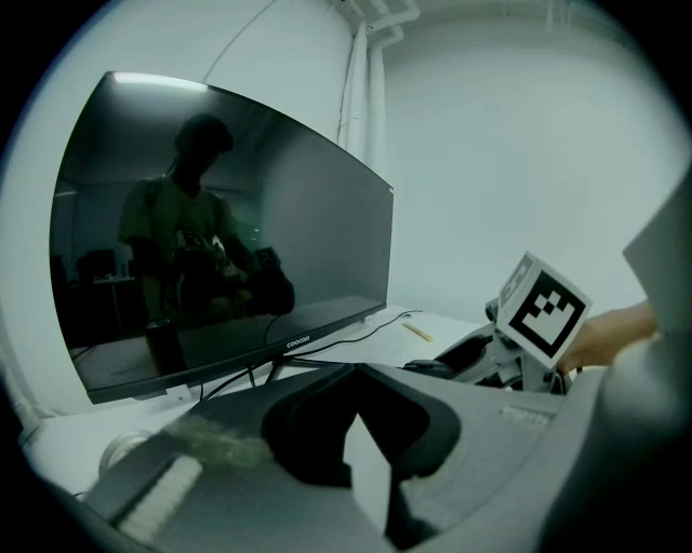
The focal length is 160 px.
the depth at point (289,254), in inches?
~8.8 in
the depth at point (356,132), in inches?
~19.3 in
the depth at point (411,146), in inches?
~28.8 in
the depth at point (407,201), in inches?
~31.2 in
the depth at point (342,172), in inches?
~10.8 in
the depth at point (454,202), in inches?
~26.0 in
